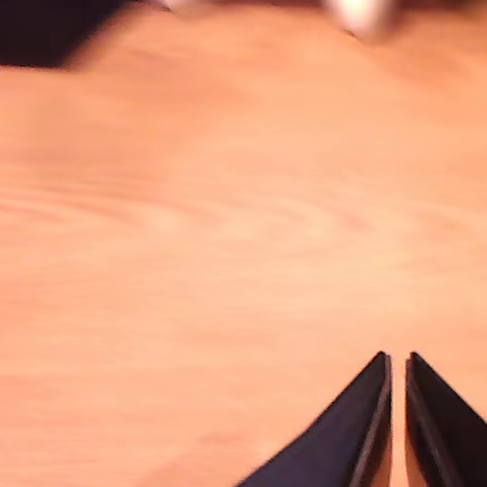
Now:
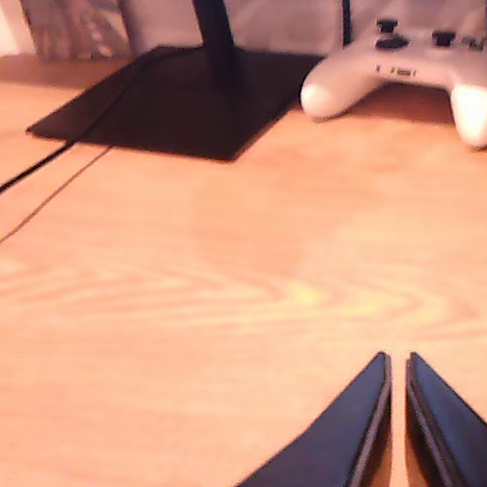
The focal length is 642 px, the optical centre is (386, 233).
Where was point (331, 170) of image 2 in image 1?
[196, 72]
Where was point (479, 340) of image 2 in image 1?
[374, 258]
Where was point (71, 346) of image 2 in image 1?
out of view
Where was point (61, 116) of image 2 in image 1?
out of view
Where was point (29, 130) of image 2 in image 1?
out of view
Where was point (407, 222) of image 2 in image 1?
[287, 128]
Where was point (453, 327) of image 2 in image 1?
[344, 246]
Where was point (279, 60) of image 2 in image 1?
out of view
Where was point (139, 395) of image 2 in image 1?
out of view
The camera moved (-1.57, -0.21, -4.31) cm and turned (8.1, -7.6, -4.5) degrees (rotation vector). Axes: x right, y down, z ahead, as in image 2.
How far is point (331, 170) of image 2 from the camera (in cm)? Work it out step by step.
Match in image 1: (196, 72)
Lens distortion: small
With the camera's turn undone = (196, 72) rotated by (-8.1, 7.6, 4.5) degrees = (298, 159)
Disparity in x = 298 - 331 = -33 px
Pixels from centre = 298 - 386 = -88 px
Depth = (focal length * move right - pixels from centre * move ahead) / disparity = (642 * (-1.57) - (-88) * (-4.31)) / (-33) = (-1007.94 - 379.28) / (-33) = -1387.22 / (-33) = 42.0 cm
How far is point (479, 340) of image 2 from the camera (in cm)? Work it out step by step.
Match in image 1: (374, 258)
Lens distortion: small
With the camera's turn undone = (374, 258) rotated by (-8.1, 7.6, 4.5) degrees = (454, 353)
Disparity in x = 454 - 479 = -25 px
Pixels from centre = 454 - 386 = 68 px
Depth = (focal length * move right - pixels from centre * move ahead) / disparity = (642 * (-1.57) - 68 * (-4.31)) / (-25) = (-1007.94 - (-293.08)) / (-25) = -714.86 / (-25) = 28.6 cm
